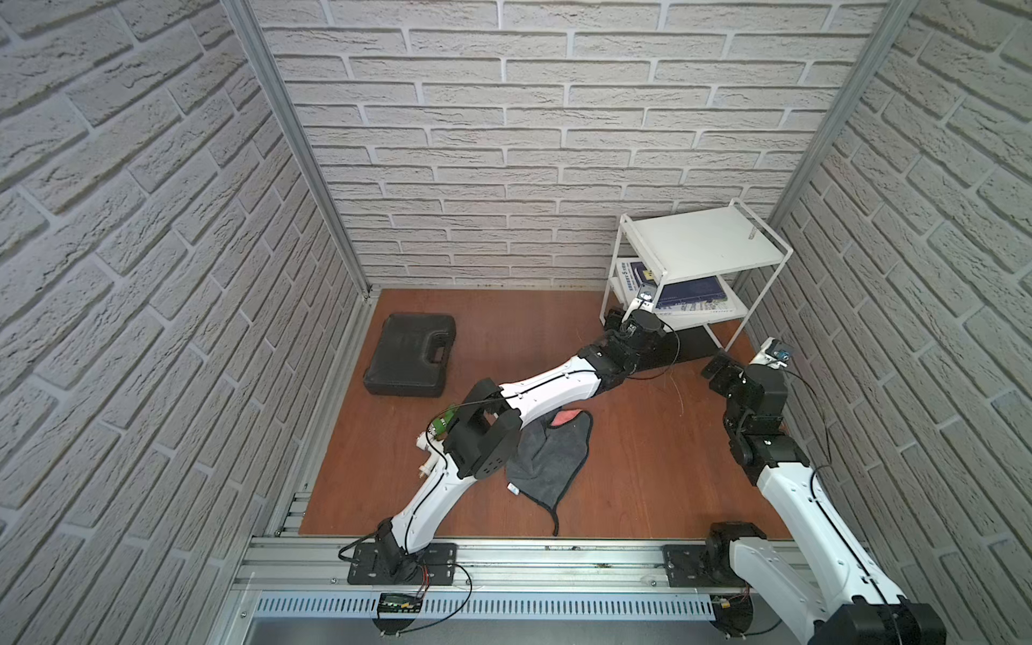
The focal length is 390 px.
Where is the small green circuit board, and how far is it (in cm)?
(388, 602), 73.4 cm
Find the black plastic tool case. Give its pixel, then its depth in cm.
(392, 356), 100.2 cm
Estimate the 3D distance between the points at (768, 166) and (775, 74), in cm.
21.4
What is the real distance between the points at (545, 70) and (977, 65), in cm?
68.6
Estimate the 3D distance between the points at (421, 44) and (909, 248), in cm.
97.7
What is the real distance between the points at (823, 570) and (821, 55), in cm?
91.3
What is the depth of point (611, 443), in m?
0.92
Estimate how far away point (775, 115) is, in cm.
86.7
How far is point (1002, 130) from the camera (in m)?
0.55
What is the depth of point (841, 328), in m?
0.84
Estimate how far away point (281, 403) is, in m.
0.86
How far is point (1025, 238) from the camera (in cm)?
52.6
